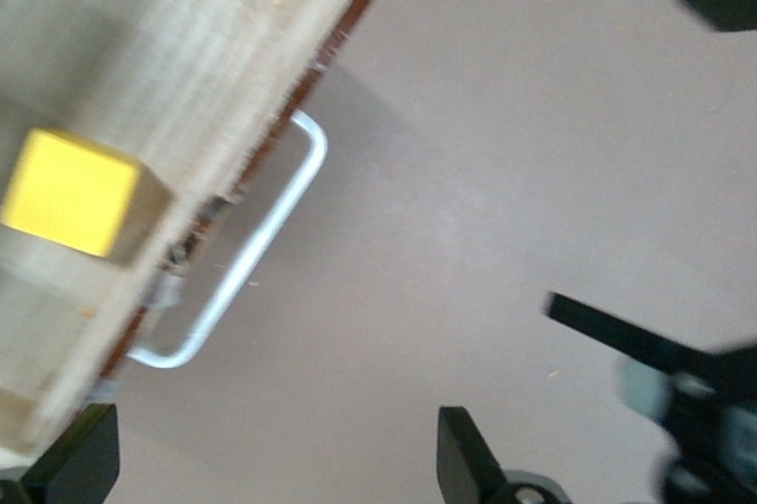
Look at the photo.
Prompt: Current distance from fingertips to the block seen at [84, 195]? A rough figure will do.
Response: Roughly 16 cm.

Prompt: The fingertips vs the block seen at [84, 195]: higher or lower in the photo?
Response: Lower.

